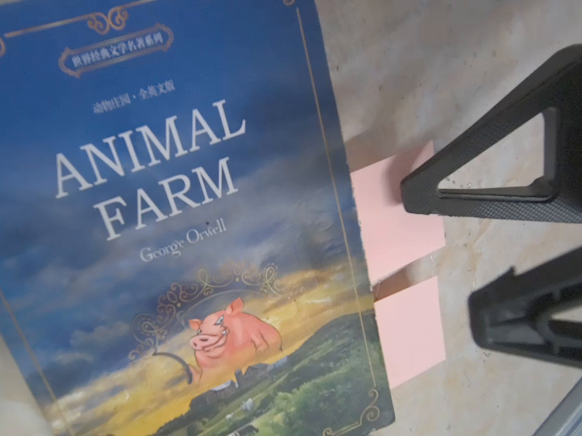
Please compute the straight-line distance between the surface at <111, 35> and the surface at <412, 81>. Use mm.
143

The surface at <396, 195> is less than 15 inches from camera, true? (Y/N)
Y

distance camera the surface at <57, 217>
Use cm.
10.9

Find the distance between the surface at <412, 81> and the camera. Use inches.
7.6

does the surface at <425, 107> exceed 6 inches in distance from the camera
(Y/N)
Y

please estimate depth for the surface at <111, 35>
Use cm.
11.4

